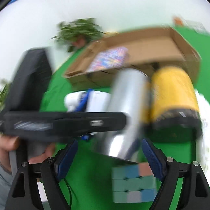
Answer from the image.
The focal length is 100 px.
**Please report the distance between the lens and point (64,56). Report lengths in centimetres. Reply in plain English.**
83.5cm, roughly.

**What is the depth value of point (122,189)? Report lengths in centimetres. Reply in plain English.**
It's roughly 11.1cm from the lens.

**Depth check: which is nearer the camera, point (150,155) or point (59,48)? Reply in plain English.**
The closer one is point (150,155).

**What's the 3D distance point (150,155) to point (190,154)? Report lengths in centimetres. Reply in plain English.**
Approximately 11.5cm.

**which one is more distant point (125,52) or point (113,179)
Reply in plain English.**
Point (125,52) is the farther one.

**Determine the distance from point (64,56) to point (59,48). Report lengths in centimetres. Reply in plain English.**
Roughly 10.3cm in a straight line.

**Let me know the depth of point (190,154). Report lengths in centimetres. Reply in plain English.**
Estimated at 10.9cm.

